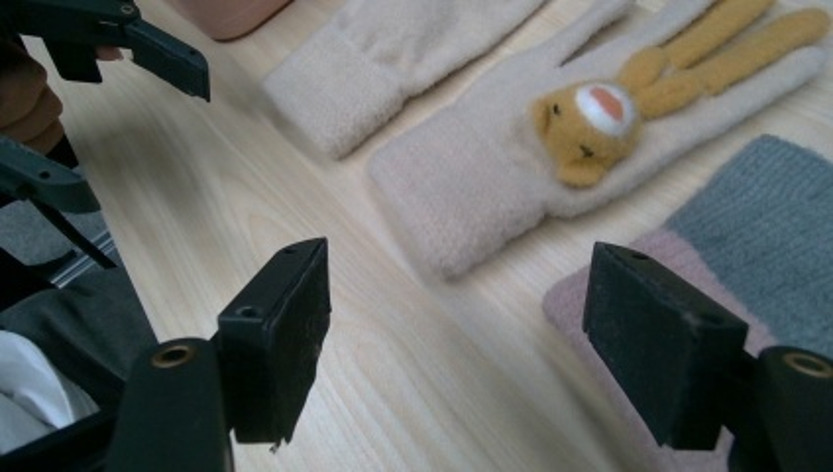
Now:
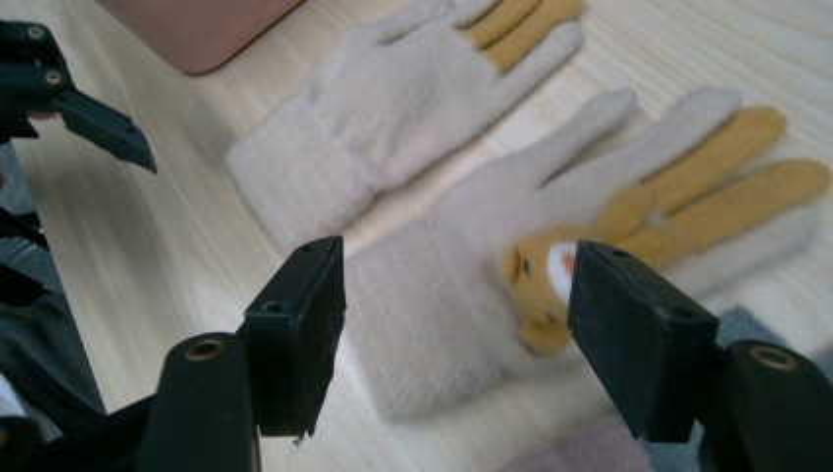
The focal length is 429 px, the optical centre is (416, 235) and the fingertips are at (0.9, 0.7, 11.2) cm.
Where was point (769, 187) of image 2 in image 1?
[775, 33]
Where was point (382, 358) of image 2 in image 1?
[425, 211]
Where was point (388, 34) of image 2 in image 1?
out of view
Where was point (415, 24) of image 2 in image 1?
out of view
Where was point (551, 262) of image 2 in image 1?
[580, 97]
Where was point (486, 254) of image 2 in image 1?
[515, 118]
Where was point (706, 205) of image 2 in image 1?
[716, 57]
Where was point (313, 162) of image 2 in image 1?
[345, 74]
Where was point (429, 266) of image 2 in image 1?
[462, 137]
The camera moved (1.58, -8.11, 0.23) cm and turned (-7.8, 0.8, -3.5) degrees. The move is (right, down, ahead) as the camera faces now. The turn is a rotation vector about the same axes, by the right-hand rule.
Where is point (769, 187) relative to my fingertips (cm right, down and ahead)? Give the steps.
Same point in image 1: (775, 33)
Lens distortion: small
Corrected for the turn = (775, 33) rotated by (7.8, -0.8, 3.5) degrees = (805, -16)
Disparity in y = -16 - 187 = -203 px
Pixels from centre = -16 - 235 = -251 px
Depth = (focal length × move down - pixels from centre × move ahead) / disparity = (429 × (-8.11) - (-251) × 0.23) / (-203) = (-3479.19 - (-57.73)) / (-203) = -3421.46 / (-203) = 16.9 cm
Right of the camera ≈ 14.1 cm
Down from the camera ≈ -1.9 cm
Offset = (right, down, depth) - fingertips = (14.1, -1.9, 16.9) - (0.9, 0.7, 11.2) = (13.2, -2.6, 5.7) cm
Is that point where the fingertips would close? no
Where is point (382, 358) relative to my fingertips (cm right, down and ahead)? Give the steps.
Same point in image 1: (425, 211)
Lens distortion: small
Corrected for the turn = (425, 211) rotated by (7.8, -0.8, 3.5) degrees = (422, 152)
Disparity in y = 152 - 358 = -206 px
Pixels from centre = 152 - 235 = -83 px
Depth = (focal length × move down - pixels from centre × move ahead) / disparity = (429 × (-8.11) - (-83) × 0.23) / (-206) = (-3479.19 - (-19.09)) / (-206) = -3460.1 / (-206) = 16.8 cm
Right of the camera = (x - centre x) × depth / focal length = (382 - 416) × 16.8 / 429 = -1.3 cm
Down from the camera = (y - centre y) × depth / focal length = (358 - 235) × 16.8 / 429 = 4.8 cm
Offset = (right, down, depth) - fingertips = (-1.3, 4.8, 16.8) - (0.9, 0.7, 11.2) = (-2.2, 4.1, 5.6) cm
Is that point where the fingertips would close? no
